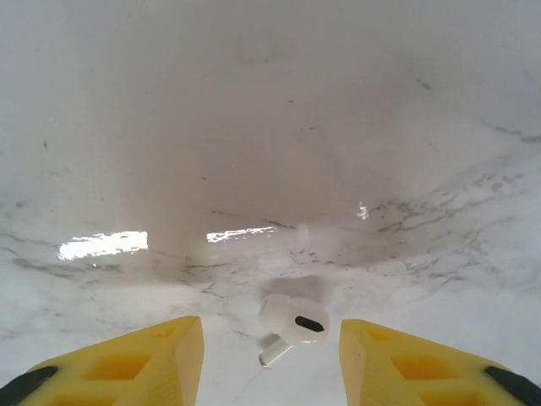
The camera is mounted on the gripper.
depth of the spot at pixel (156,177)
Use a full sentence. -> In this image, the depth of the spot at pixel (156,177) is roughly 9 centimetres.
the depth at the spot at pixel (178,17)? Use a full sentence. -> Seen from the camera, the spot at pixel (178,17) lies at a depth of 7 centimetres.
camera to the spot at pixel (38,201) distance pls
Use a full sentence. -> Looking through the camera, the spot at pixel (38,201) is about 9 centimetres away.
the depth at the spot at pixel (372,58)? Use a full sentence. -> The spot at pixel (372,58) appears at a camera distance of 8 centimetres.
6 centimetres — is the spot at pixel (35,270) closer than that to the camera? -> No.
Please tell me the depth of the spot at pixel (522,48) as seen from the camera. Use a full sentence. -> From where the picture was taken, the spot at pixel (522,48) is about 8 centimetres away.
